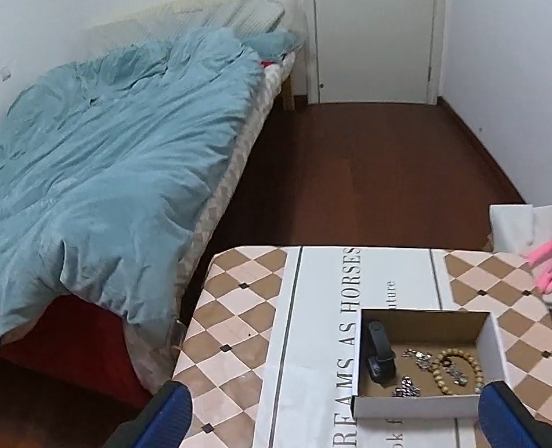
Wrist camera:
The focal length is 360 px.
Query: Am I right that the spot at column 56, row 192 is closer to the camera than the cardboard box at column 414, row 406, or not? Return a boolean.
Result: False
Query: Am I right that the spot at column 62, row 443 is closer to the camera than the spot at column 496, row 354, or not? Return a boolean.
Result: False
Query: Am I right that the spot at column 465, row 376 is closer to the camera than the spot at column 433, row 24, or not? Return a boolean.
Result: True
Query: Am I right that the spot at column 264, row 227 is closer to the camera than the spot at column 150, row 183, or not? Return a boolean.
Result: False
